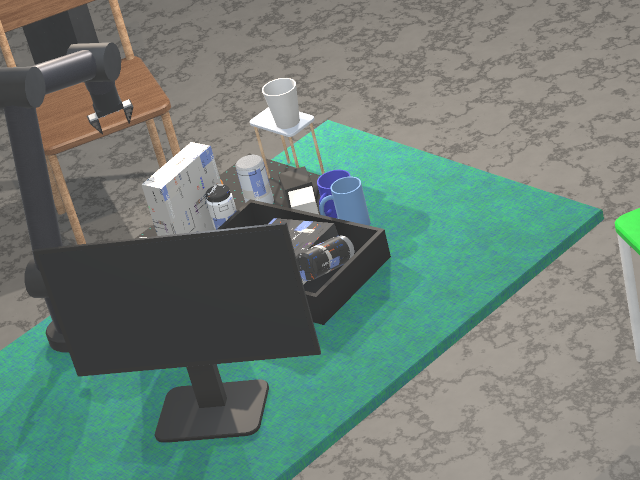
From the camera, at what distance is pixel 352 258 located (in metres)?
4.100

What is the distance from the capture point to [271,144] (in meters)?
6.590

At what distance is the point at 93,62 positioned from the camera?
417.0 centimetres

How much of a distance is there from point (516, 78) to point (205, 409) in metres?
3.014

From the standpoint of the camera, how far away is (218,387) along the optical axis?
151.61 inches

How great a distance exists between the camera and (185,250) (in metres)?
3.650

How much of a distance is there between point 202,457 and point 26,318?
2.359 metres

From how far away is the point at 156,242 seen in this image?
3647 mm

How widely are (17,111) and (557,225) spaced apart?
119.0 cm

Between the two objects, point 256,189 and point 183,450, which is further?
point 256,189

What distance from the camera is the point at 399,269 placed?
4.162 meters

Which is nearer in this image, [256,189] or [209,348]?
[209,348]

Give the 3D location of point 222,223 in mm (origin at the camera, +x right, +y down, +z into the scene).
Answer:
(-223, -38, 4360)

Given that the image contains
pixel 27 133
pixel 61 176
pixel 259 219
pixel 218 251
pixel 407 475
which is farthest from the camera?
pixel 61 176

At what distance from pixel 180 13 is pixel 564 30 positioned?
1.632 m

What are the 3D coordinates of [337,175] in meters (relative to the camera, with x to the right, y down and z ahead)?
(0.040, -0.149, 4.406)

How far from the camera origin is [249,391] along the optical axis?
3.900 meters
